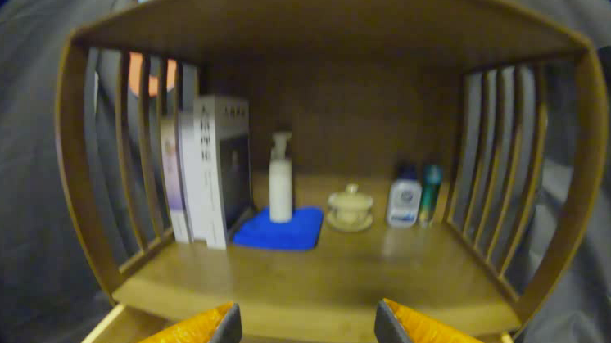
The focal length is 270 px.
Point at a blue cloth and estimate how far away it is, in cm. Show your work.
Position in the image: (289, 236)
Endpoints: (241, 228), (319, 228)
Span in pixels = 319 - 241 = 78 px
Real span ≈ 14.2 cm
Depth = focal length * real span / span in pixels = 270 * 14.2 / 78 = 49.2 cm
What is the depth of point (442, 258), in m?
0.409
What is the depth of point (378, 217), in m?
0.574
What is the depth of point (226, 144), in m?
0.405
